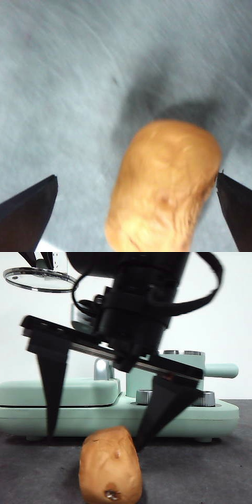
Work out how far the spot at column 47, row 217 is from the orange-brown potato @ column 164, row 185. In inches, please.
Estimated: 2.2 in.
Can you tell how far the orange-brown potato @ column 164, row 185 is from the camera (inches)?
Estimated at 4.3 in.
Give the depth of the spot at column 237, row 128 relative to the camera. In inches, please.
It's 5.4 in away.
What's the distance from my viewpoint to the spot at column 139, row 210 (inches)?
4.5 in.
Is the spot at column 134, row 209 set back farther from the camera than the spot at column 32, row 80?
Nope
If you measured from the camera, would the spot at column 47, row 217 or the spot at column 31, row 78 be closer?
Closer: the spot at column 47, row 217
